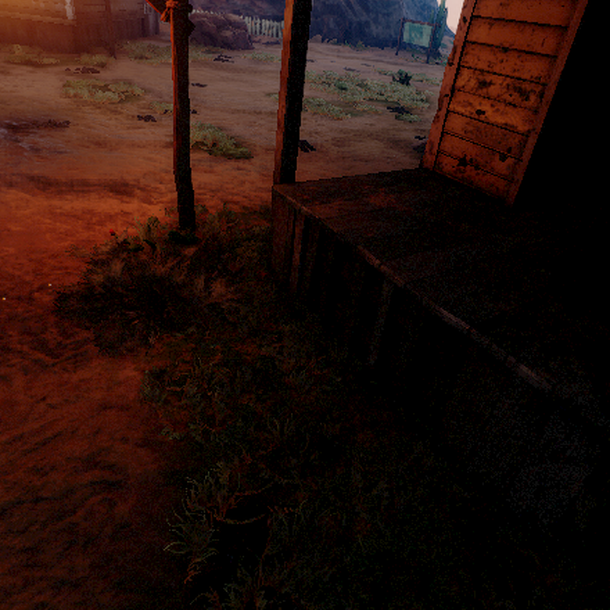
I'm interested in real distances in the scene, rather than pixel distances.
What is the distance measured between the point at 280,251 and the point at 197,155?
4.05 m

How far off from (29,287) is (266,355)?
2.22 meters

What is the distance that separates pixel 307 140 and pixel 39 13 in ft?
34.2

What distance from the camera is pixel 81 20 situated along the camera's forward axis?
13.4 metres

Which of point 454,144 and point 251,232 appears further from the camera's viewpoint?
point 251,232

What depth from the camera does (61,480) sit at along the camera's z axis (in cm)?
259

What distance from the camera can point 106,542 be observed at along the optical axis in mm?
2367

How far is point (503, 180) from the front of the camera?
410 centimetres

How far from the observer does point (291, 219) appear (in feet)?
12.8

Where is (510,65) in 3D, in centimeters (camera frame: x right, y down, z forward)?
(184, -214, 373)

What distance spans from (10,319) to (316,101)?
10481 mm

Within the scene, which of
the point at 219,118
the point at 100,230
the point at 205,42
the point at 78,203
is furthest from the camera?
the point at 205,42

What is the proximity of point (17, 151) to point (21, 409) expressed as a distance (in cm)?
534

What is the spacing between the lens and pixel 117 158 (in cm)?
687

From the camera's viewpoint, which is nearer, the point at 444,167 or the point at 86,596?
the point at 86,596

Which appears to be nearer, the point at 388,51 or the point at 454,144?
the point at 454,144

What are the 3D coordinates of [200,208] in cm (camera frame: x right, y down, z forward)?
(-129, -122, 549)

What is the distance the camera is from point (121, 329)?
11.2 feet

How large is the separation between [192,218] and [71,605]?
3588mm

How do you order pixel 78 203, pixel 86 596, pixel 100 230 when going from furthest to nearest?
pixel 78 203
pixel 100 230
pixel 86 596

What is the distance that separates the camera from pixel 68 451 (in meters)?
2.75

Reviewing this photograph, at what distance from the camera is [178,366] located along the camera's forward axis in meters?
3.39

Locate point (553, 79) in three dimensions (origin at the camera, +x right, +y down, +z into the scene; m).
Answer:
(2.01, -1.82, 3.36)
